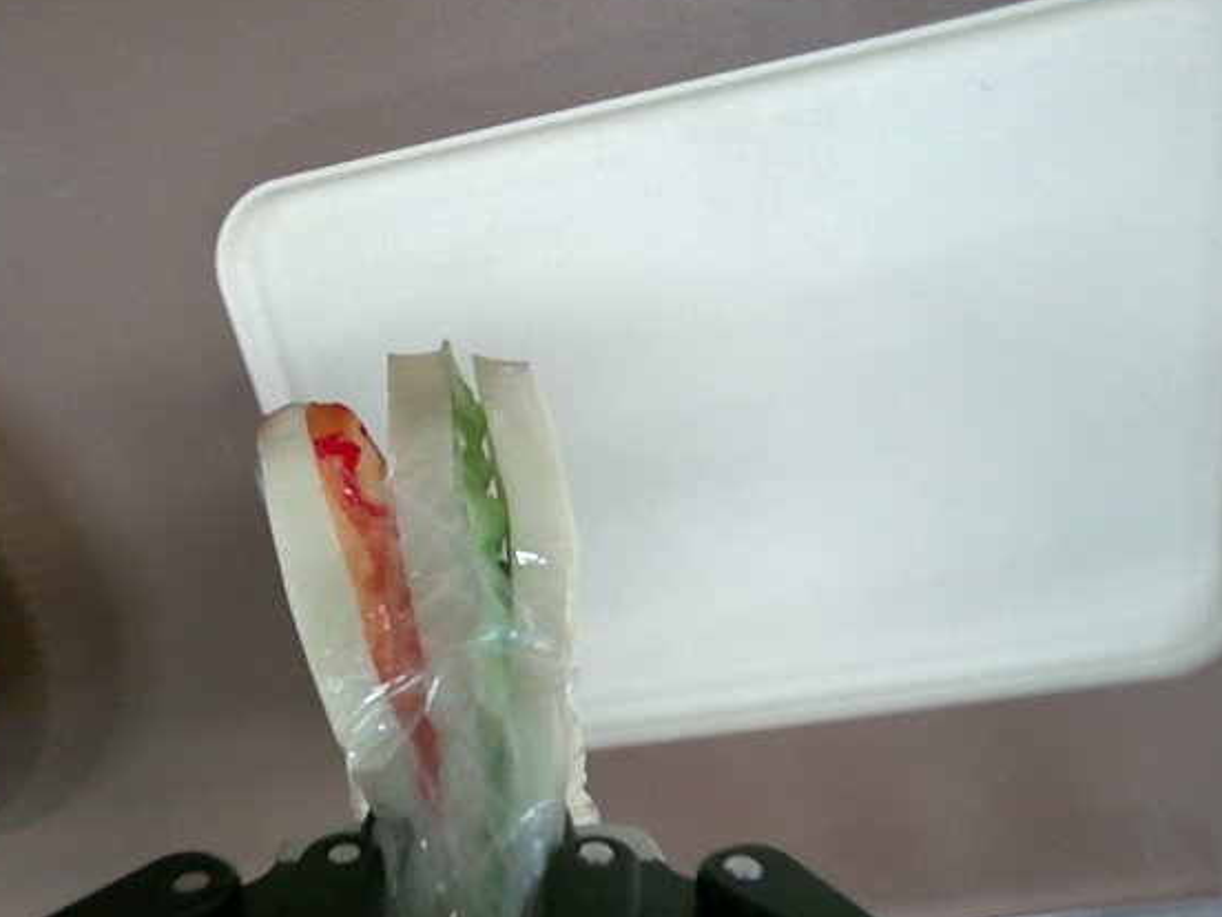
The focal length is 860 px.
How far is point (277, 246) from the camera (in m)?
0.33
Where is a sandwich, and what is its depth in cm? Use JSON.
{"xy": [430, 610], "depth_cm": 13.3}
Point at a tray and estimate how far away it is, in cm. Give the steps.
Position in the image: (826, 410)
Opposite edges: (720, 77), (870, 715)
Size in pixels = sqrt((870 - 720)**2 + (715 - 77)**2) = 655 px
Real size ~ 27.3 cm
Depth = focal length * real size / size in pixels = 860 * 27.3 / 655 = 35.8 cm
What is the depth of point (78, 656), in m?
0.41
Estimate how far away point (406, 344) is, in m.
0.34
